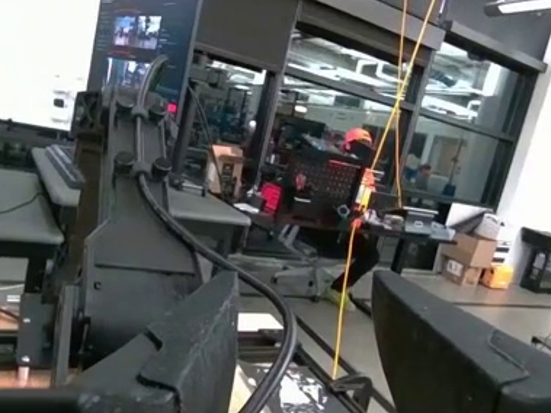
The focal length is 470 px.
- What distance is the spot at (10,373) from the camera at, in m? Digits only.
= 0.59
- Need depth of the spot at (359,71) from the camera. Report lengths in m. Digits only.
= 4.09
- Camera distance of the spot at (265,29), in m? Digits only.
= 3.60
